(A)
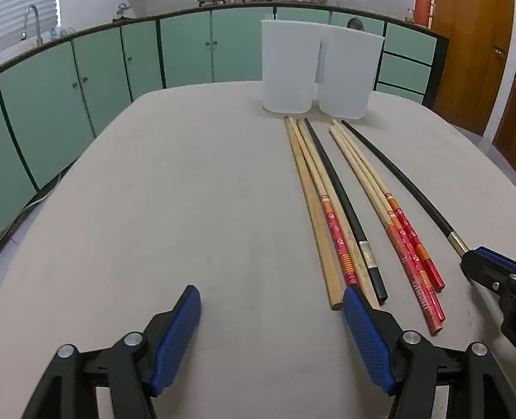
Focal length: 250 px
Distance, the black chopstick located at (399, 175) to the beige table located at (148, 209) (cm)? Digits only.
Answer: 22.0
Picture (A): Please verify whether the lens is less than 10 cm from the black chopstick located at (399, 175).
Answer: No
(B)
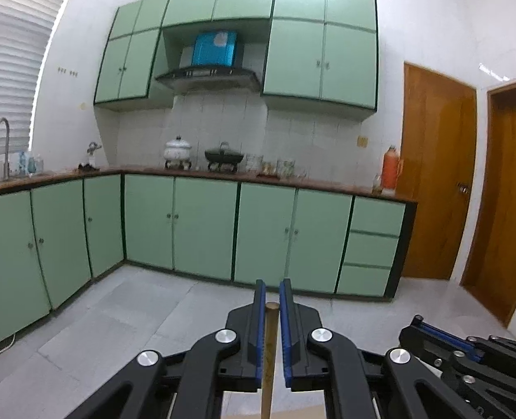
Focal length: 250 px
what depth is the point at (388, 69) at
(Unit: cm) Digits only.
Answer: 177.5
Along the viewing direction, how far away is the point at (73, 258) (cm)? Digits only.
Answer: 125.0
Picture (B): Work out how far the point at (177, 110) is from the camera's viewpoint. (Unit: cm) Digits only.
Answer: 214.7
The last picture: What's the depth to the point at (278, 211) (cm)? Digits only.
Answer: 161.2
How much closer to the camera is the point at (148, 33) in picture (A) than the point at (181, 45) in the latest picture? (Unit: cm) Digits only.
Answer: 51.4
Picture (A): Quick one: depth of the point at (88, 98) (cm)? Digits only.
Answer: 113.6
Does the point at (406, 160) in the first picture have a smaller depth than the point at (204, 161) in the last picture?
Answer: Yes
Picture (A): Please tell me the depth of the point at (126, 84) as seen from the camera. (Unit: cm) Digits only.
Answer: 144.7
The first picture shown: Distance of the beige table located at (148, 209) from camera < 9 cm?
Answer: No
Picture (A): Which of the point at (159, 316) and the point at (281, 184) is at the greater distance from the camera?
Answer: point at (281, 184)
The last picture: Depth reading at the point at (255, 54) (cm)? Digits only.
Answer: 194.7
